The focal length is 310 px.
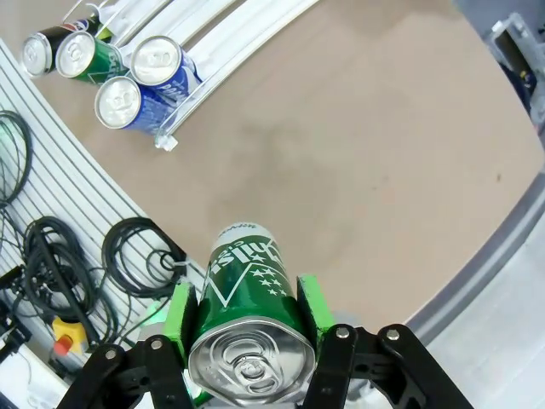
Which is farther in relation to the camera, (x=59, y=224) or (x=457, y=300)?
(x=457, y=300)

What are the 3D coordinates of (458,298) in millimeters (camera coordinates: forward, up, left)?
(1221, -396, -893)

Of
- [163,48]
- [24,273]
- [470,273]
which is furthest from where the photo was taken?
[470,273]

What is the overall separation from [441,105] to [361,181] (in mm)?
164

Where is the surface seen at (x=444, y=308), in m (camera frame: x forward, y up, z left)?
(1.239, -0.444, -0.830)

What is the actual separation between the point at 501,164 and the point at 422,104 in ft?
0.510

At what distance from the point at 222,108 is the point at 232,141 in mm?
50

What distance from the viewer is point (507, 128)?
355mm

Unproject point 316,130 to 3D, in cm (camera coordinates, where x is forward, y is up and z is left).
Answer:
(41.3, 11.4, -6.8)

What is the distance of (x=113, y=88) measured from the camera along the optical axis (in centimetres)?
25.2

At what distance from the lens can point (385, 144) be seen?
0.399 m

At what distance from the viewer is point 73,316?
0.535 metres

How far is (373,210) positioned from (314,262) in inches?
4.47

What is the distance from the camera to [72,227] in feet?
1.777

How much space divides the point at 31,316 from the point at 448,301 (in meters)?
1.557

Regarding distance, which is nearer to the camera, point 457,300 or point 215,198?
point 215,198

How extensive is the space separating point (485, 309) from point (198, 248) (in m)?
1.333

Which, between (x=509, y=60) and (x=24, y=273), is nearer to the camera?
(x=24, y=273)

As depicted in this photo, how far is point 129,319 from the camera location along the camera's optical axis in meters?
0.579

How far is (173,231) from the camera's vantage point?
1.395 feet

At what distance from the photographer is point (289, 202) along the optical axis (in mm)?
439

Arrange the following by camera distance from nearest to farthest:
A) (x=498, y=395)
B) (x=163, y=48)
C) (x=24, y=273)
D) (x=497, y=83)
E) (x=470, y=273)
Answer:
(x=163, y=48) < (x=497, y=83) < (x=24, y=273) < (x=498, y=395) < (x=470, y=273)

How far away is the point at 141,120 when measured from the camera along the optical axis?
284 mm
